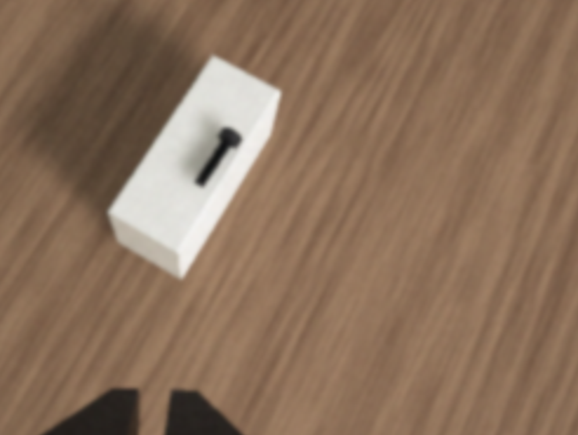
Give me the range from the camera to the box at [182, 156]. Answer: 24.0 centimeters
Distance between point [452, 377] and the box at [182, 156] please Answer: 11.7 centimeters
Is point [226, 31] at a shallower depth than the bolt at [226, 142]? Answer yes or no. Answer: no
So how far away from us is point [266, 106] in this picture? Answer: 24.8 centimeters
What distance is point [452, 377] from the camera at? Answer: 27.0 centimeters
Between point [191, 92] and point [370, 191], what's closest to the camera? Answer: point [191, 92]
